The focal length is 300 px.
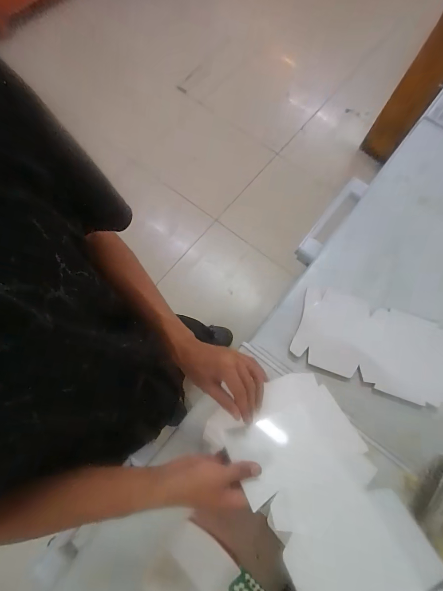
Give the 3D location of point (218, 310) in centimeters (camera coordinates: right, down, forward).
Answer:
(-1.8, 8.7, 165.4)

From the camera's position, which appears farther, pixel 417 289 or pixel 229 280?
pixel 229 280

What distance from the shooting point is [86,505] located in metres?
0.324

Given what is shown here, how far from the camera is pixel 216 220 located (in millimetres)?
1806

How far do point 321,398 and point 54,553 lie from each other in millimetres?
544

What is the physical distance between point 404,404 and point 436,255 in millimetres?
352

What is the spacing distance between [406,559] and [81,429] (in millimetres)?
404

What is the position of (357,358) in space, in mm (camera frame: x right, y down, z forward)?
(278, 131, 623)

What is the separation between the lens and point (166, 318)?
0.437 meters

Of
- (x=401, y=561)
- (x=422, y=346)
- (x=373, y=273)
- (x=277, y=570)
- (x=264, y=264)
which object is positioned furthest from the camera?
(x=264, y=264)

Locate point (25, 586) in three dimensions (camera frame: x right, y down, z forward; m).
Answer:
(-0.331, 0.489, 0.462)

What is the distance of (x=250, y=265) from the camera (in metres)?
1.676

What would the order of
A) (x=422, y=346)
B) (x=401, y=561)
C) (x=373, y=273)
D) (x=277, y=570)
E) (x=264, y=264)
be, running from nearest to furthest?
(x=401, y=561), (x=277, y=570), (x=422, y=346), (x=373, y=273), (x=264, y=264)

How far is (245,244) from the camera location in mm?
1746

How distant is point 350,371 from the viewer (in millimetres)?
613

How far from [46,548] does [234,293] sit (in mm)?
1303

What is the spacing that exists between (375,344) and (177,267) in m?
1.233

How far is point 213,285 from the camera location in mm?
1683

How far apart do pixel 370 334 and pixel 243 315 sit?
0.991 metres

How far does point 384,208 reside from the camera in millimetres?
748

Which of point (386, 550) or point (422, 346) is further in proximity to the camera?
point (422, 346)

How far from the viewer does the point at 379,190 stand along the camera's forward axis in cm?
76.5
